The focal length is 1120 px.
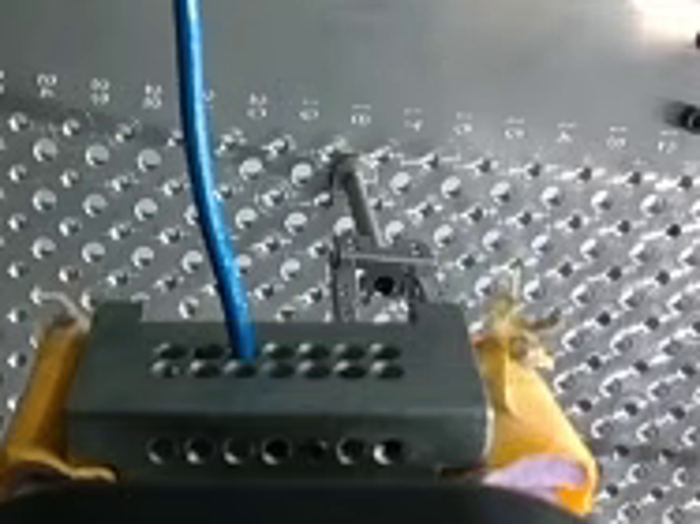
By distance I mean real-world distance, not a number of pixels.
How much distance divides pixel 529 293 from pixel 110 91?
18.8cm

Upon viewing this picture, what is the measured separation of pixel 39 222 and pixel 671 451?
287 mm

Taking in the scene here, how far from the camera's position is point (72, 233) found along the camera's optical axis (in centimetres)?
44.3

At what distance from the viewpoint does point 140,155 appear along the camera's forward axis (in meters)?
0.434

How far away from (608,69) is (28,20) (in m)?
0.219

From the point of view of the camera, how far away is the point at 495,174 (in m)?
0.449

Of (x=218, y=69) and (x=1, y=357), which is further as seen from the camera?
(x=1, y=357)

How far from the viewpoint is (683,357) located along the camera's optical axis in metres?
0.483

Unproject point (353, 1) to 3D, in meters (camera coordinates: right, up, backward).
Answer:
(0.001, 0.097, -0.421)

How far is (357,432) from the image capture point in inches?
4.44

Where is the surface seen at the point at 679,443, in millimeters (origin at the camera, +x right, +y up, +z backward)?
(143, -79, -497)

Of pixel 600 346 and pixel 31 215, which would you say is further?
pixel 600 346

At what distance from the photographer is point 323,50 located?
1.399 feet

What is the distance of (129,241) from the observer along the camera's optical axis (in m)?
0.445

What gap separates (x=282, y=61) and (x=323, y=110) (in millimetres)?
25

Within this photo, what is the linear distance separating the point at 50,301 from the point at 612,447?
0.249 meters

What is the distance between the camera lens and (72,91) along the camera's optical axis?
1.388 feet

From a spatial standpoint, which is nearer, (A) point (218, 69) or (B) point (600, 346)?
(A) point (218, 69)

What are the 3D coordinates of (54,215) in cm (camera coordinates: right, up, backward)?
(-11.7, 1.9, -43.9)

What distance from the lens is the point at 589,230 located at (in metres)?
0.460
